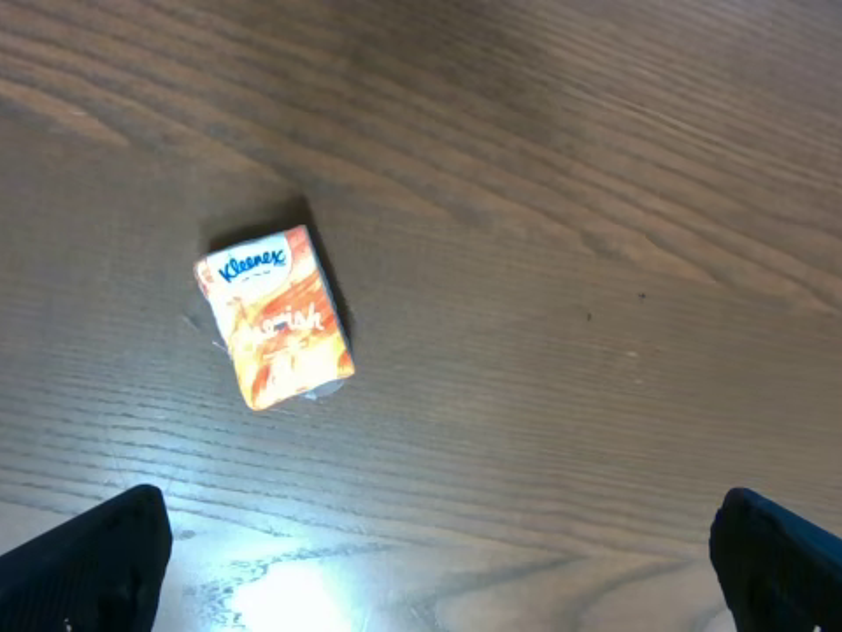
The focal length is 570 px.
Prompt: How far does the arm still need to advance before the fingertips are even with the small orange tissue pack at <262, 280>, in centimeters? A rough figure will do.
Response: 17 cm

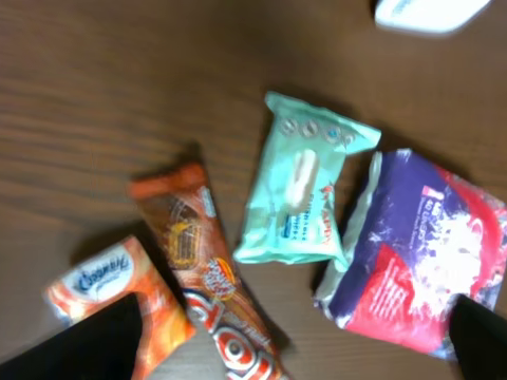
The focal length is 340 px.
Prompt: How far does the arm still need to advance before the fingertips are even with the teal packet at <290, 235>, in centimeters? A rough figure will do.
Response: 12 cm

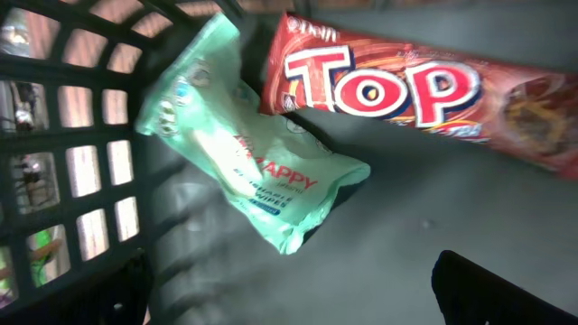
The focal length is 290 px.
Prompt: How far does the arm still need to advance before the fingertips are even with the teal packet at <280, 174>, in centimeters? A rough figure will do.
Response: 5 cm

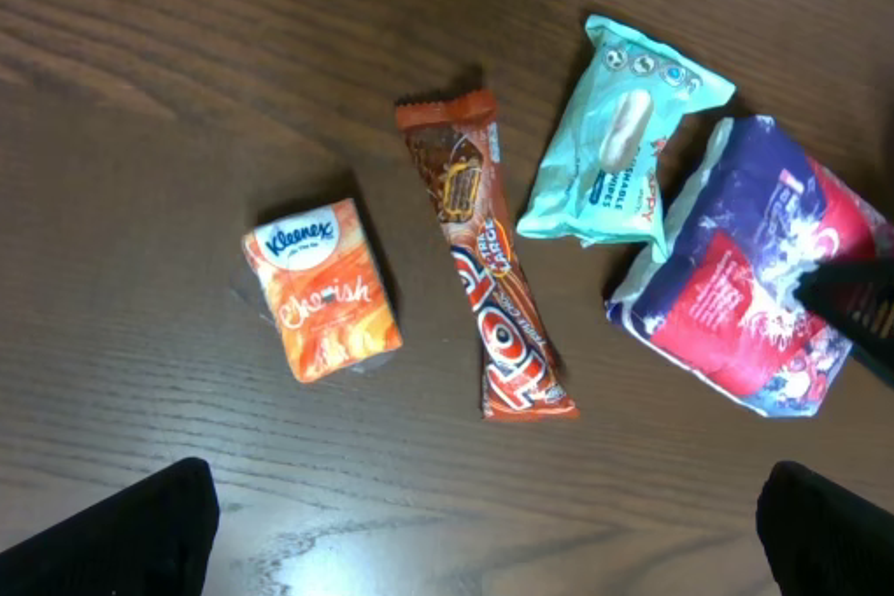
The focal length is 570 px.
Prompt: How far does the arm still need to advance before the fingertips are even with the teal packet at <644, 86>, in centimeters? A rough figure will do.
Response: 23 cm

